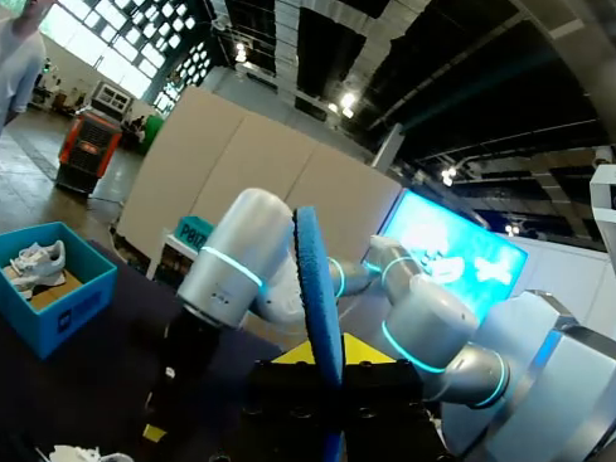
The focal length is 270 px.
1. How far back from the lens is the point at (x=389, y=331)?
33.6 centimeters
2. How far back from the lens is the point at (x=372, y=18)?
352.9 centimeters
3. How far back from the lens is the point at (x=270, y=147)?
222.9 centimeters
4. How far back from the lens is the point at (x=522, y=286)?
131.3 centimeters
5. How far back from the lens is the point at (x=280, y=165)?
221.5 centimeters
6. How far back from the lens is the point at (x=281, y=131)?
222.6 centimeters
